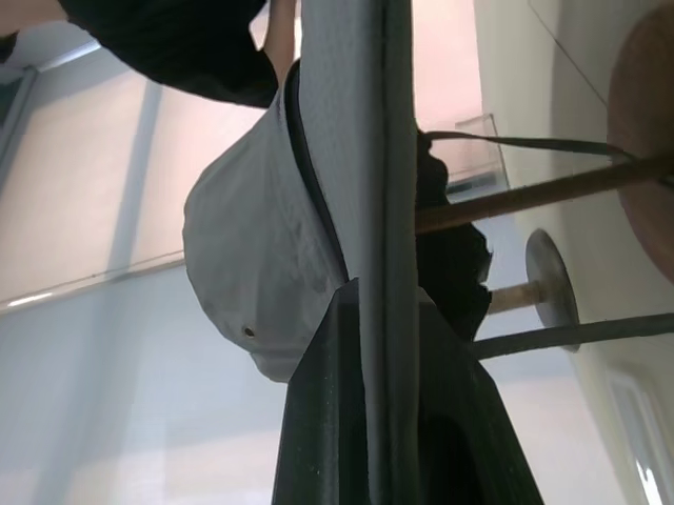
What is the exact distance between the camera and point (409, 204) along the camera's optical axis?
6.2 centimetres

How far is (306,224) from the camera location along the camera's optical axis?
0.420ft

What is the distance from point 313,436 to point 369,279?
24 millimetres

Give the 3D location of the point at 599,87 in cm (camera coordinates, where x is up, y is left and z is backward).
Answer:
(9.5, -15.0, -23.4)

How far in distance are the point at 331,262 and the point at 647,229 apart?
0.18 meters

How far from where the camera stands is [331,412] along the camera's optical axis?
2.37 inches

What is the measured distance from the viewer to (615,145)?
0.750ft

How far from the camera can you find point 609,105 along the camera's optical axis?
0.745ft

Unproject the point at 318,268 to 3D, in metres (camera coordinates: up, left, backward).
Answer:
(-0.005, 0.006, -0.132)

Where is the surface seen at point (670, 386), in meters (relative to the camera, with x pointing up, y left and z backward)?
(-0.082, -0.206, -0.253)

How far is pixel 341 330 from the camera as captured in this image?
71 mm

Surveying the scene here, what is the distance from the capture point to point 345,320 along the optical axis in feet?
0.24

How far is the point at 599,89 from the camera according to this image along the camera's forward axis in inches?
9.26

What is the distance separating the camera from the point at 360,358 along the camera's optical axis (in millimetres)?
66
